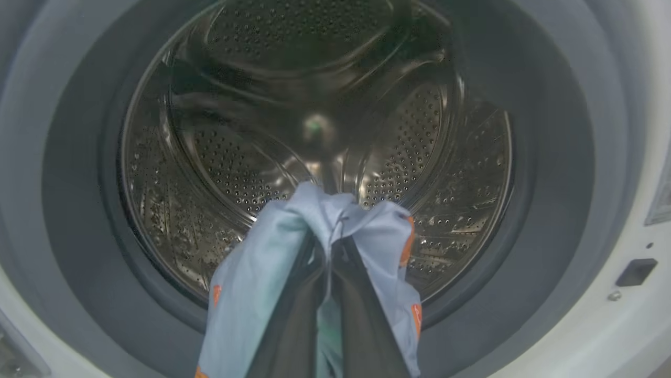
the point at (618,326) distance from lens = 15.8 cm.
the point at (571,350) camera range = 16.8 cm.
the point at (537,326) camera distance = 16.5 cm.
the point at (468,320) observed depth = 21.2 cm.
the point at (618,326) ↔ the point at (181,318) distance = 32.5 cm.
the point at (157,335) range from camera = 18.9 cm.
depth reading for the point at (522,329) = 17.0 cm.
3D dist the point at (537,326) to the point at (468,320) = 5.5 cm.
